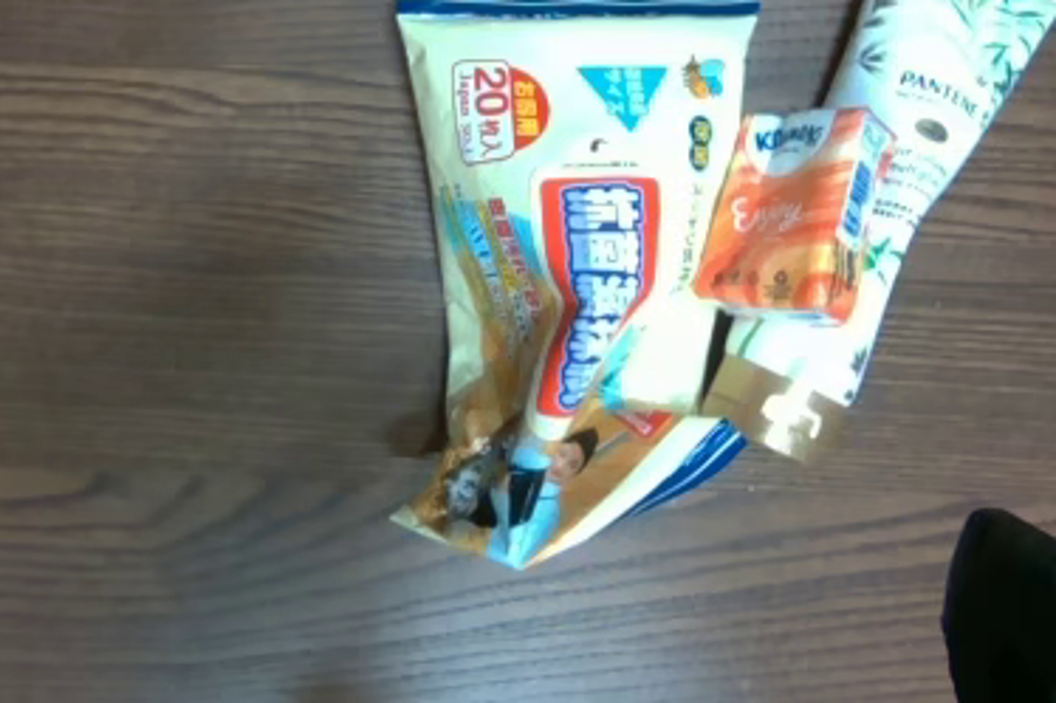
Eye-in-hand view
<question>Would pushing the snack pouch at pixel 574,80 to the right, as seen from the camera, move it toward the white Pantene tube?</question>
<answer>yes</answer>
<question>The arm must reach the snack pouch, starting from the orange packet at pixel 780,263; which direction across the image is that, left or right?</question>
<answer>left</answer>
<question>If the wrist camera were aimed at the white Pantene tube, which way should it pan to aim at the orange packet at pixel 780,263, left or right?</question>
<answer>left</answer>
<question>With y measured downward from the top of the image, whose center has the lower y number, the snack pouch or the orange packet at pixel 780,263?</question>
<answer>the snack pouch</answer>
